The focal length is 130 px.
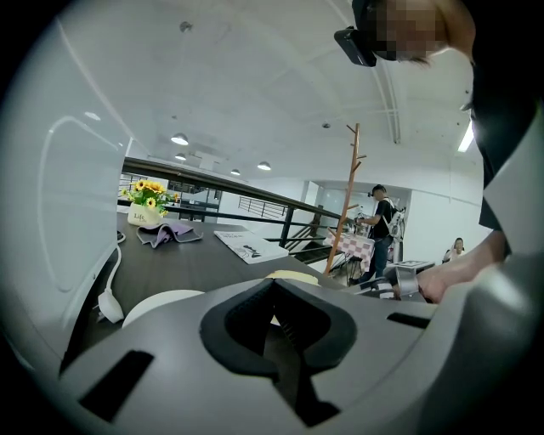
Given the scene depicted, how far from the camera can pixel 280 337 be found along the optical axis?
147 millimetres

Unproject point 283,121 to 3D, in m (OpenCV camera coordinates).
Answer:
(0.355, -2.829, 3.252)

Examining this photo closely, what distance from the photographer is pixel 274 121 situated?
128.62 inches

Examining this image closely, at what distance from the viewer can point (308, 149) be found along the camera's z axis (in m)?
4.185

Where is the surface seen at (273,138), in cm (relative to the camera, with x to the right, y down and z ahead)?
(6.9, -286.1, 420.4)

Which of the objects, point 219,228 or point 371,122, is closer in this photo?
point 219,228

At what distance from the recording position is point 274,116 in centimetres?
309.2

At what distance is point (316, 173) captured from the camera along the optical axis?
4060mm

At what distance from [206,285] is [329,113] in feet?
12.908

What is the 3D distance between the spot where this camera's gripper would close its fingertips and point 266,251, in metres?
0.333

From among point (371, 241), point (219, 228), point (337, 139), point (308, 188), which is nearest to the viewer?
point (219, 228)

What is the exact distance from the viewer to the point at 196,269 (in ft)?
0.832

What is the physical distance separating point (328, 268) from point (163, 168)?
48.39 inches

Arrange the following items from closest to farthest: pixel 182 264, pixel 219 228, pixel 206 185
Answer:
1. pixel 182 264
2. pixel 219 228
3. pixel 206 185

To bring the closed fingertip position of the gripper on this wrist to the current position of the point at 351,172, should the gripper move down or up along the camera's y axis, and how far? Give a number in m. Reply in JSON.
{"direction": "up", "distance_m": 0.379}

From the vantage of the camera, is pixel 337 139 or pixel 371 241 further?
pixel 337 139

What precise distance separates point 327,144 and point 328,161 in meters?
0.637

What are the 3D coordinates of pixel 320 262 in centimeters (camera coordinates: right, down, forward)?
(87.9, 79.4, 218.4)

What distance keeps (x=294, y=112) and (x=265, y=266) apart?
387.0 centimetres

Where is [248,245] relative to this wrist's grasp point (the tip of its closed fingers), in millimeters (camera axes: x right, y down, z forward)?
(-90, 47, 346)

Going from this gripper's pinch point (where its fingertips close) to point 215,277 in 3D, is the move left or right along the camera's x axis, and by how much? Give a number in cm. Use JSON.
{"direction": "left", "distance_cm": 12.8}

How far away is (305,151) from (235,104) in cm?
276.9

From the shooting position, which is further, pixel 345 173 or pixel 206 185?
pixel 345 173

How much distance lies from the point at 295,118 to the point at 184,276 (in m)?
4.127

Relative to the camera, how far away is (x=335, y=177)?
3641mm

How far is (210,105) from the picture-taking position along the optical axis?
2678 millimetres

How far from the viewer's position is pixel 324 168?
12.658 feet
